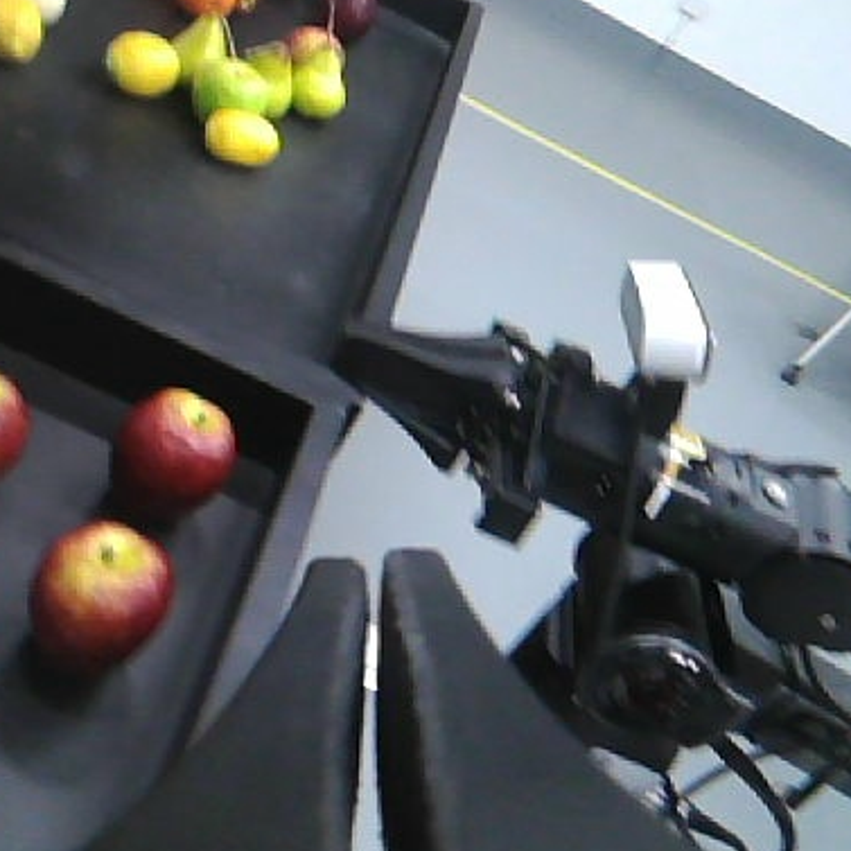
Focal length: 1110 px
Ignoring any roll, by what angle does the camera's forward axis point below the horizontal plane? Approx. 34 deg.
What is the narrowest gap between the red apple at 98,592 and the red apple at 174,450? Approx. 7.5 cm.
